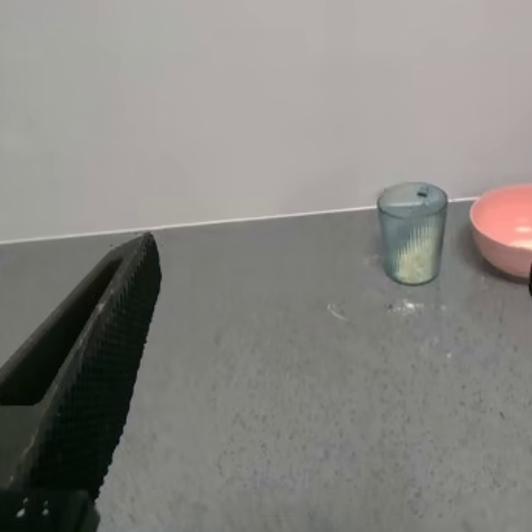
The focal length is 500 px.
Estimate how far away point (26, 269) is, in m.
0.816
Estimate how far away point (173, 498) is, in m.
0.461
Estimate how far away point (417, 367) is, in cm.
53.9
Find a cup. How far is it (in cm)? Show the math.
Position in the image: (412, 233)
Endpoints: (411, 182), (411, 284)
Apparent span = 284 − 182 = 102 px
Physical span ≈ 13.1 cm
Distance from the camera = focal length × physical span ÷ apparent span = 500 × 13.1 ÷ 102 = 64.2 cm
